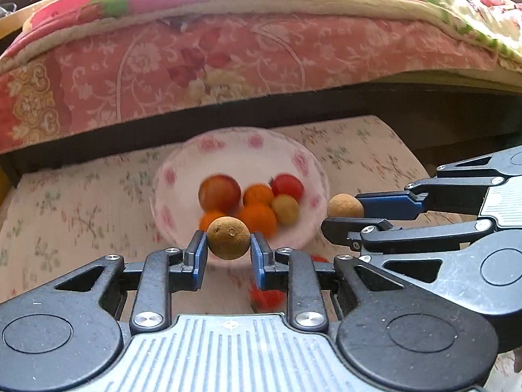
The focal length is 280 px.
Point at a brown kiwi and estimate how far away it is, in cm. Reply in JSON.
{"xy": [228, 237], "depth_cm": 13.9}
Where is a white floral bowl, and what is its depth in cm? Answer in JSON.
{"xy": [231, 151], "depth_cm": 33.4}
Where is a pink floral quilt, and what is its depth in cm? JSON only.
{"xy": [195, 55], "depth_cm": 31.3}
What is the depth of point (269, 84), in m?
0.341
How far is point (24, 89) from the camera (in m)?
0.289
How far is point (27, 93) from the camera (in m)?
0.292
